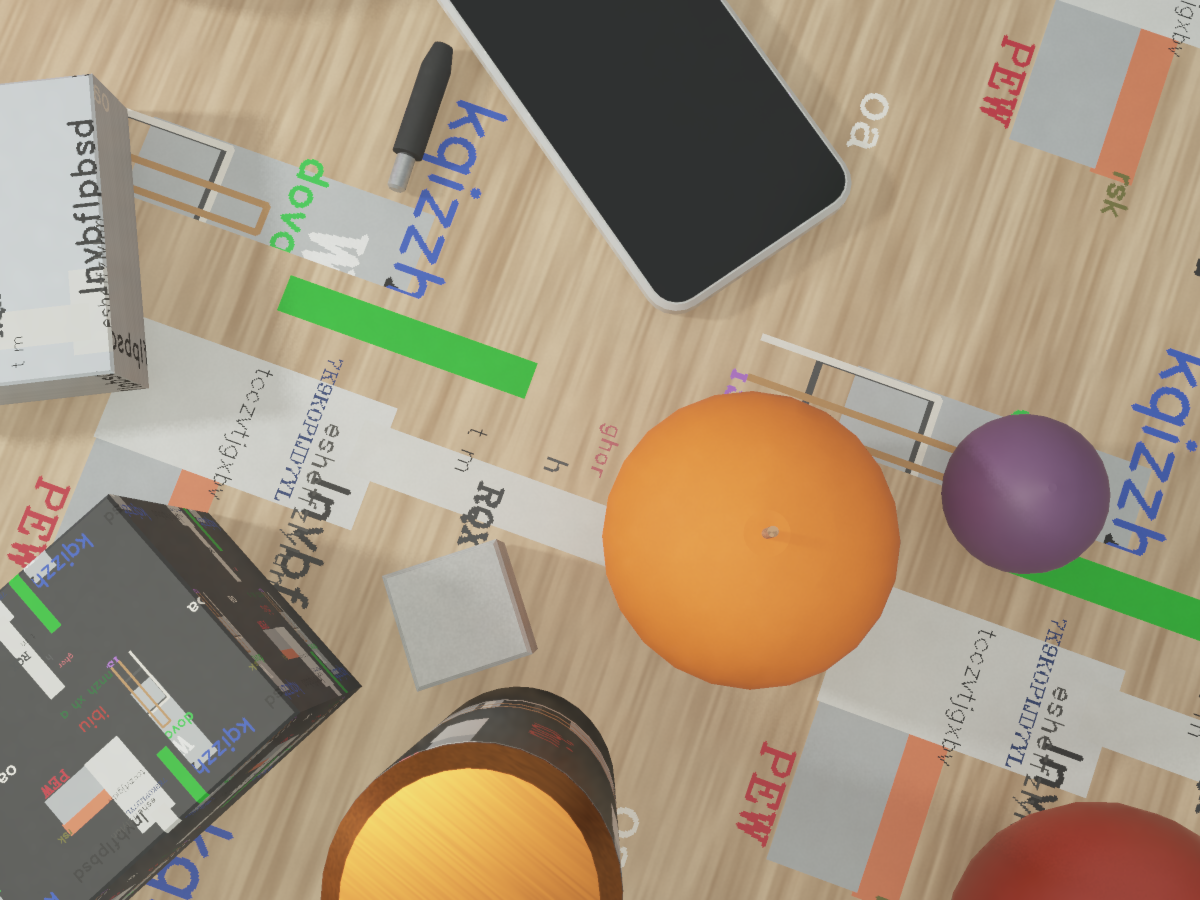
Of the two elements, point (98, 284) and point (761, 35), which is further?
point (761, 35)

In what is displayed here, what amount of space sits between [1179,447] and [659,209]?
163mm

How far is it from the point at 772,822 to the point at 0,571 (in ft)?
0.748

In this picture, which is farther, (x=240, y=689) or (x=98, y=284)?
(x=98, y=284)

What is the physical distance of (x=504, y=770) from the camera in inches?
8.65

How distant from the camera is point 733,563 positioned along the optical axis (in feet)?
0.947

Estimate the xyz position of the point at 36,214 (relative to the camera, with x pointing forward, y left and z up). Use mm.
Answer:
(340, 152, 63)

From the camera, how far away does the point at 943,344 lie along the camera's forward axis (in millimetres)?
364

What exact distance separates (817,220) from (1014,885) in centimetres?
18.3

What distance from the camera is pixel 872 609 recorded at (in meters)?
0.302

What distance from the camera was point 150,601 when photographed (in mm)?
281

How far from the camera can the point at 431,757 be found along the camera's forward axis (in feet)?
0.729

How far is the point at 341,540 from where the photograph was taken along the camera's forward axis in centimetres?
35.7

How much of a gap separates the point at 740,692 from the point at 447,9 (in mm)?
214

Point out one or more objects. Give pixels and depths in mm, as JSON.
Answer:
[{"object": "can", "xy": [487, 811], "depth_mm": 219}, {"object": "block", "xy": [460, 614], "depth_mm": 324}]

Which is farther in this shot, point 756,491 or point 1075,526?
point 1075,526

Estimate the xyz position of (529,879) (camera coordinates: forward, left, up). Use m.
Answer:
(0.217, 0.012, -0.074)

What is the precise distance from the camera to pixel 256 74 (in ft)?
1.221
